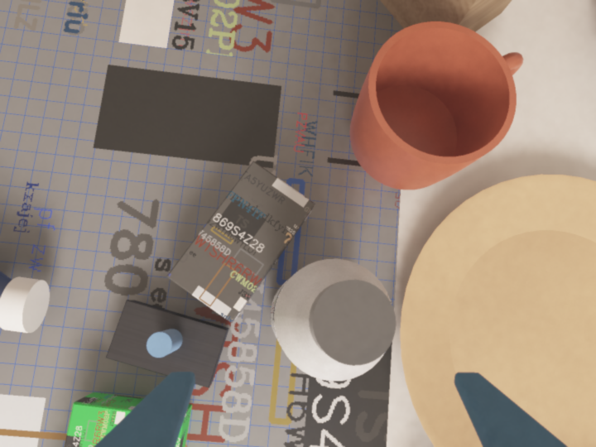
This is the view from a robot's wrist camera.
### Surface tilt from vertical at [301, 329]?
26°

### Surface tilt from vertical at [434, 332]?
72°

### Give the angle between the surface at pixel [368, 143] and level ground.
88°

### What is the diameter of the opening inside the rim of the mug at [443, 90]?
0.078 m

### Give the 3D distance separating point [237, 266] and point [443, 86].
0.189 m

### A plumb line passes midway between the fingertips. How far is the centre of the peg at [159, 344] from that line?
0.070 m

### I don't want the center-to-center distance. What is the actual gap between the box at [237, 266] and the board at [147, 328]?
0.006 m

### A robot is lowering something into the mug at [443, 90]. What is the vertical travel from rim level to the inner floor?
0.067 m

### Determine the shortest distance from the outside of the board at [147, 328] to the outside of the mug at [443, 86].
0.139 m

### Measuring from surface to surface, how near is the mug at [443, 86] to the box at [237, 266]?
0.049 m

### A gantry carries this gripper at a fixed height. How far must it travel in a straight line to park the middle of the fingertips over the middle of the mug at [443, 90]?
0.163 m

